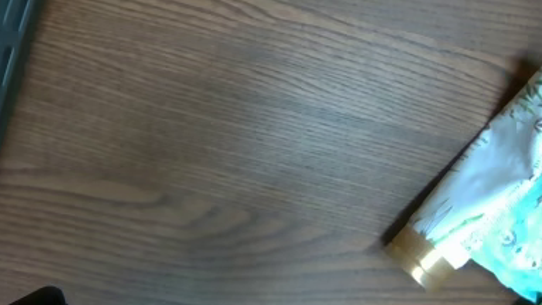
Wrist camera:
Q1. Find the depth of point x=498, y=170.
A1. 32.0 centimetres

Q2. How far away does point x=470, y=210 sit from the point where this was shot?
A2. 31.3 centimetres

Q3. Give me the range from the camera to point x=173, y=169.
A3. 35.6 centimetres

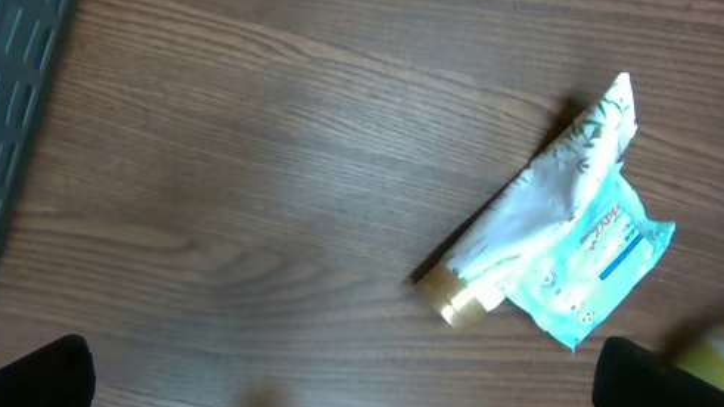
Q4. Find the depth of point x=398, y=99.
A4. 35.9 centimetres

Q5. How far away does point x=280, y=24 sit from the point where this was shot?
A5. 34.3 centimetres

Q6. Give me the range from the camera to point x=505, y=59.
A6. 36.8 centimetres

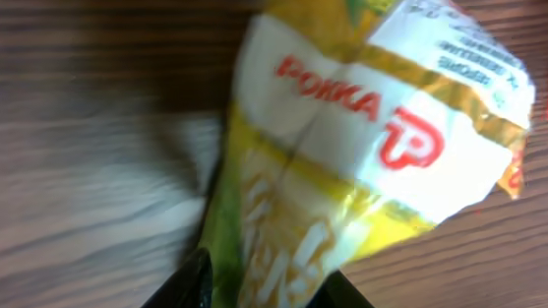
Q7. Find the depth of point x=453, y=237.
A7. 16.0 centimetres

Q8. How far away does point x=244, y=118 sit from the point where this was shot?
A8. 7.5 centimetres

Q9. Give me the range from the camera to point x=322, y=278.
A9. 6.6 centimetres

